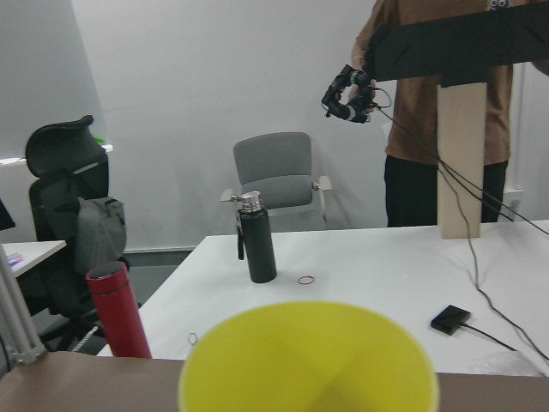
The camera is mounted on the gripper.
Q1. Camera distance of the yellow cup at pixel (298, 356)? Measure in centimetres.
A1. about 19.3 cm

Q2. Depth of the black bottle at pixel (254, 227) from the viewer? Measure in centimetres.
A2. about 95.0 cm

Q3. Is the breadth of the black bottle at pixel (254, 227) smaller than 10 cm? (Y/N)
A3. Y

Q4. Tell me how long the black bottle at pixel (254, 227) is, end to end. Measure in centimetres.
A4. about 22.8 cm

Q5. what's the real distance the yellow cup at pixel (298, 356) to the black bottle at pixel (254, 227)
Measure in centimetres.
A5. about 76.0 cm

